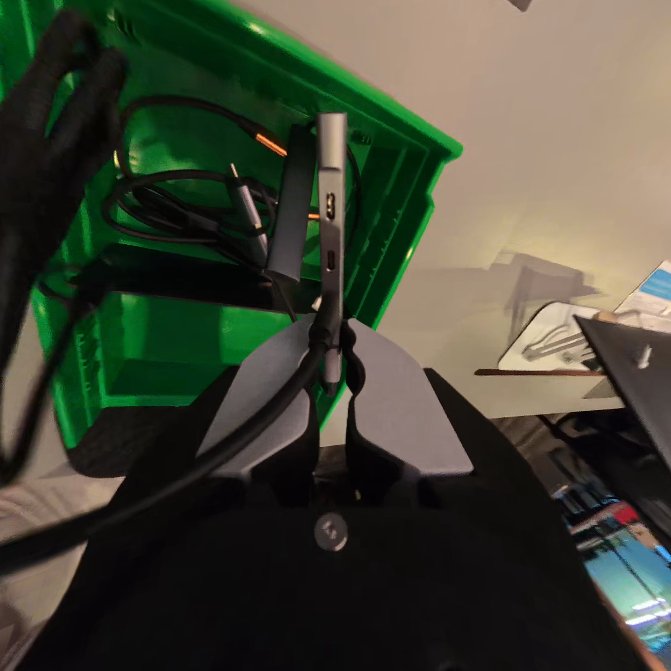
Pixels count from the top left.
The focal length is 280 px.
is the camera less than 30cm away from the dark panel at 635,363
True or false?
false
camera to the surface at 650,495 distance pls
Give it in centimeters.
110.2
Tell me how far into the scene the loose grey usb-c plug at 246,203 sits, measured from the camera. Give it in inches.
6.8
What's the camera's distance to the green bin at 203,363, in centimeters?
32.4
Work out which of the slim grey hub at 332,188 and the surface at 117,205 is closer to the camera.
slim grey hub at 332,188
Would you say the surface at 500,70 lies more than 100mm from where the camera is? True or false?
true
